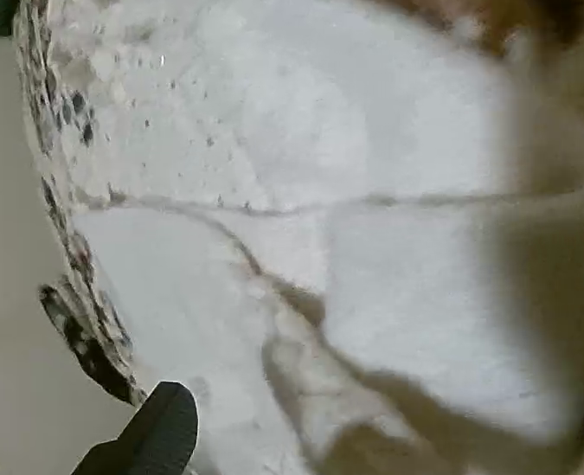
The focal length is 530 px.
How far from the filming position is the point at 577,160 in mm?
74

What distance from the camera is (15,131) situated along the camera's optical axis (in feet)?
4.620

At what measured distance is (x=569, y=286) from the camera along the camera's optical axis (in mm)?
80

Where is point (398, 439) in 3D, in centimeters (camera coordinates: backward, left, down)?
(-11.1, -2.2, 4.5)

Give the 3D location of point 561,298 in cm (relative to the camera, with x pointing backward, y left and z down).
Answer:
(-8.1, -4.5, 1.0)

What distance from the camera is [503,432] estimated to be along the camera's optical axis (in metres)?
0.096

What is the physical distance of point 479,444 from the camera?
100mm

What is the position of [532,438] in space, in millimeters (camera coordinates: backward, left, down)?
(-93, -47, 41)

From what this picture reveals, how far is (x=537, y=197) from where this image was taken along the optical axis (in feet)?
0.252

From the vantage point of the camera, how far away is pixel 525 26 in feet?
0.265

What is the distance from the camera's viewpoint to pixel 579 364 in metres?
0.085

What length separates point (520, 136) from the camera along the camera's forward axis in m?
0.077
